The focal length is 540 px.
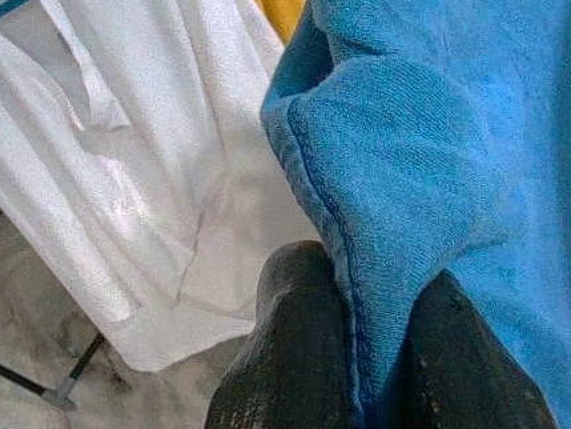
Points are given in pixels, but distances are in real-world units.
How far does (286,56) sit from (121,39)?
570mm

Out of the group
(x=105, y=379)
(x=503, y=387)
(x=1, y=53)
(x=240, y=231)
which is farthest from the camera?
(x=105, y=379)

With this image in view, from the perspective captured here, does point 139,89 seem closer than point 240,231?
Yes

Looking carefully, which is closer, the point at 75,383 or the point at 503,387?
the point at 503,387

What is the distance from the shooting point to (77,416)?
42.05 inches

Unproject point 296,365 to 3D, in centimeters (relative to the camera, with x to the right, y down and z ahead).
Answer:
(0.1, 1.7, 6.0)

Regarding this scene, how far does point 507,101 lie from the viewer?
14.9 cm

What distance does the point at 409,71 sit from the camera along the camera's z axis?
0.297 feet

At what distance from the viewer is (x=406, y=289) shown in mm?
69

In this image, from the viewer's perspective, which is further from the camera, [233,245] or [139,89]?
[233,245]

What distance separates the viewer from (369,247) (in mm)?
71

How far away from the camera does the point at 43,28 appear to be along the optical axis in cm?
62.1

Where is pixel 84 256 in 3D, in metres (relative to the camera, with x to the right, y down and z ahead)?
(-0.267, 0.057, 0.725)

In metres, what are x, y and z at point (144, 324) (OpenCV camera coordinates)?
(-0.211, 0.165, 0.803)

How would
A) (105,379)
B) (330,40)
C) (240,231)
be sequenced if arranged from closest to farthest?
(330,40)
(240,231)
(105,379)

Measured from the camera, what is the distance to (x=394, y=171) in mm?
82

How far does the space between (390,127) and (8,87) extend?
64.7 centimetres

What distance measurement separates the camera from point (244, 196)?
0.758 meters

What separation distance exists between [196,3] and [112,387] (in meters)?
0.788

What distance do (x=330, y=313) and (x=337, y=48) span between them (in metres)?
0.050

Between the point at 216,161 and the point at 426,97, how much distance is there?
646mm

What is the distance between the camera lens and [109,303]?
76.2cm

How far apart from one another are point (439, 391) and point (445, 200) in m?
0.034
